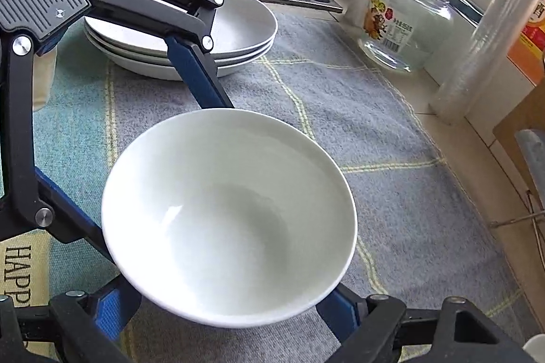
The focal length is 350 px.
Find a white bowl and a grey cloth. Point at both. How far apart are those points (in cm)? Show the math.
White bowl: pixel (229, 217), depth ≈ 16.3 cm
Grey cloth: pixel (425, 247), depth ≈ 23.4 cm
Difference across the image ≈ 15.2 cm
Depth difference = 23.4 − 16.3 = 7.1 cm
Straight-line distance = √(difference across the image² + depth difference²) = √(15.2² + 7.1²) = 16.8 cm
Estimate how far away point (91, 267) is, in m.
0.183
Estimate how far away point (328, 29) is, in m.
0.426
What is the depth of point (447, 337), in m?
0.064
